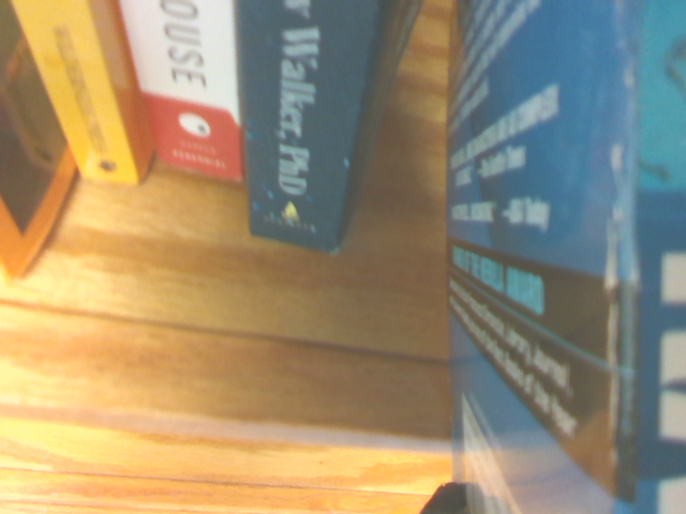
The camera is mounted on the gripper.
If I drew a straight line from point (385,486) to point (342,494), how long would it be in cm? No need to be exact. 3 cm
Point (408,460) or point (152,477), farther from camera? point (408,460)
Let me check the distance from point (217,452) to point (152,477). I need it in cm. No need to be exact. 4 cm
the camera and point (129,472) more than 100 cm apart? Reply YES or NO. NO
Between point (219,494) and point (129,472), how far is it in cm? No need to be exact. 6 cm
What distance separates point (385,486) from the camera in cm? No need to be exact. 49 cm
